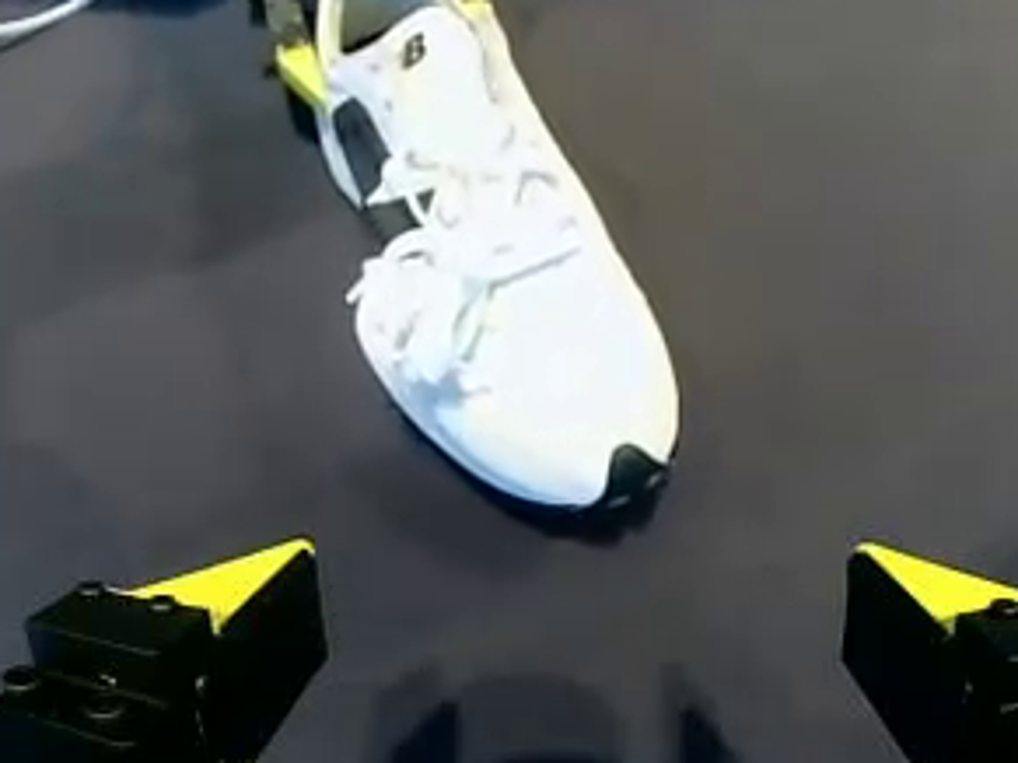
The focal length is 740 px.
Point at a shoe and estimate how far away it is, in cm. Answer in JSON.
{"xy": [505, 323], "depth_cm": 25.4}
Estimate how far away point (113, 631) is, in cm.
6.6
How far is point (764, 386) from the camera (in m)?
0.325
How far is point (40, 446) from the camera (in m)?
0.276
